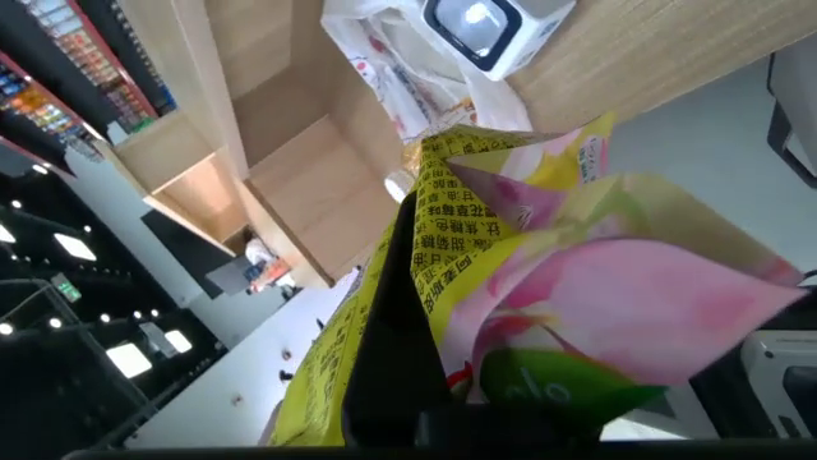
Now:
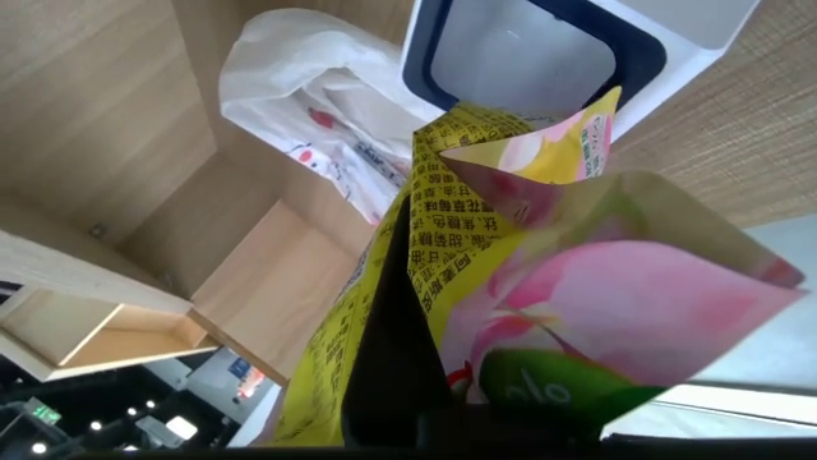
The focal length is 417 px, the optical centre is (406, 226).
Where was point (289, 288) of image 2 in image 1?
[319, 183]
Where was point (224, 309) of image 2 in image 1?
[268, 187]
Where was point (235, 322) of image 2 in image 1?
[274, 198]
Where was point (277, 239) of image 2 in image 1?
[318, 145]
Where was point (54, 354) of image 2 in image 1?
[150, 185]
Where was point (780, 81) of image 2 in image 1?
[597, 47]
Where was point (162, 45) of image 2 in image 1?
out of view
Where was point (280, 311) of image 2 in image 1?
[309, 198]
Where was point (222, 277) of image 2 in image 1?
[273, 162]
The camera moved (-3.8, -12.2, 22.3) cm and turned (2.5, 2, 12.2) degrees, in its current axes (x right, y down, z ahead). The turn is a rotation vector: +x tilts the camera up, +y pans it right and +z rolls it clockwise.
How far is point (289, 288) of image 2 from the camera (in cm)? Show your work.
In image 1: (319, 183)
Lens distortion: small
Without the rotation = (319, 183) rotated by (-2.5, -2, -12.2) degrees = (299, 222)
Shift in y = 222 - 288 = -66 px
Pixels from centre = 222 - 226 = -4 px
Depth = (focal length * move down - pixels from centre * move ahead) / shift = (417 * (-12.2) - (-4) * 22.3) / (-66) = (-5087.4 - (-89.2)) / (-66) = -4998.2 / (-66) = 75.7 cm
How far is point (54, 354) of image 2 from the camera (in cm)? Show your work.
In image 1: (150, 185)
Lens distortion: small
Without the rotation = (150, 185) rotated by (-2.5, -2, -12.2) degrees = (129, 260)
Shift in y = 260 - 354 = -94 px
Pixels from centre = 260 - 226 = 34 px
Depth = (focal length * move down - pixels from centre * move ahead) / shift = (417 * (-12.2) - 34 * 22.3) / (-94) = (-5087.4 - 758.2) / (-94) = -5845.6 / (-94) = 62.2 cm
